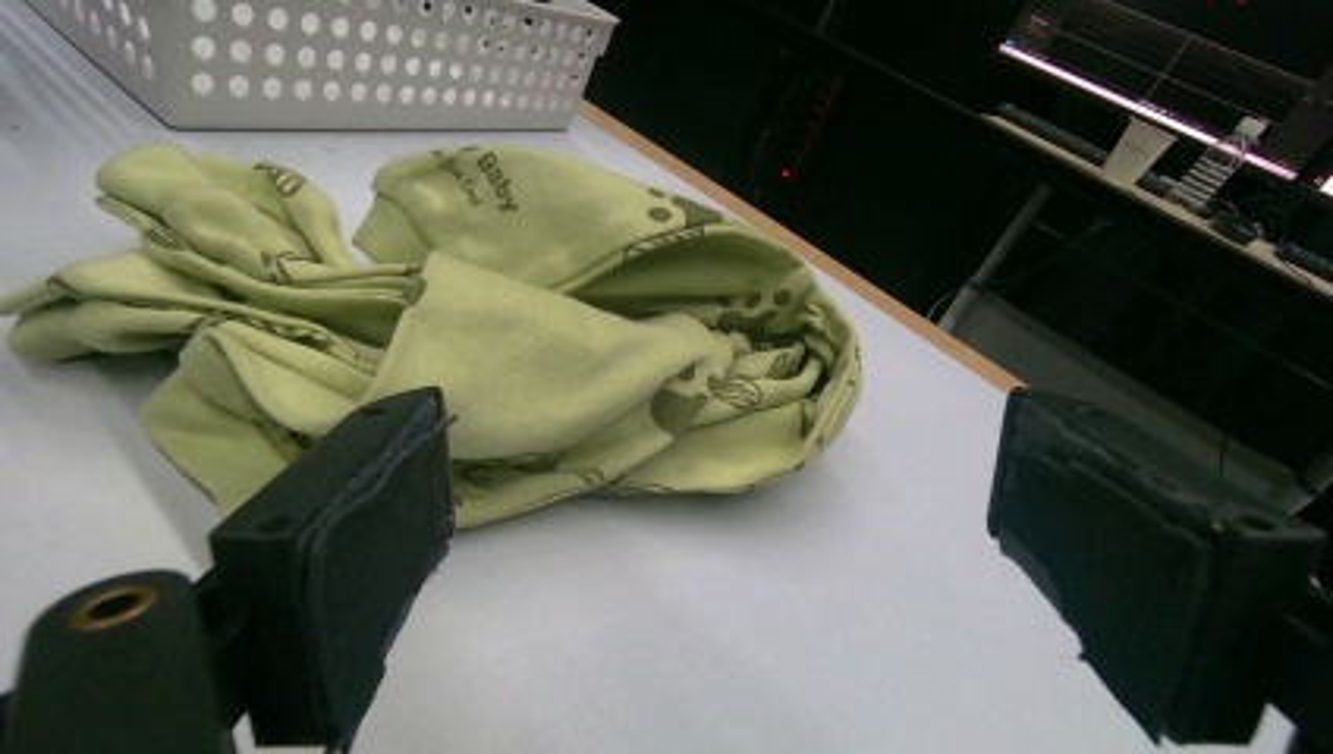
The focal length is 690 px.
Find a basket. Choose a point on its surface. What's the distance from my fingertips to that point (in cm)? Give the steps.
Where the fingertips would meet: at (719, 416), depth: about 11.2 cm
Basket: at (227, 64), depth: about 30.2 cm
Forward = object depth - fingertip depth = 30.2 - 11.2 = 19.0 cm
Right of the fingertips: about -20.4 cm
Down from the fingertips: about -14.6 cm
Distance = sqrt(forward^2 + right^2 + down^2) = sqrt(19.0^2 + (-20.4)^2 + (-14.6)^2) = 31.5 cm
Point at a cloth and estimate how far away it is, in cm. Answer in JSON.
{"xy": [630, 340], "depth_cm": 20.3}
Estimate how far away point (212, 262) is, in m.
0.184
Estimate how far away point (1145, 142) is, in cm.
113.7
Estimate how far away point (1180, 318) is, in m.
1.583
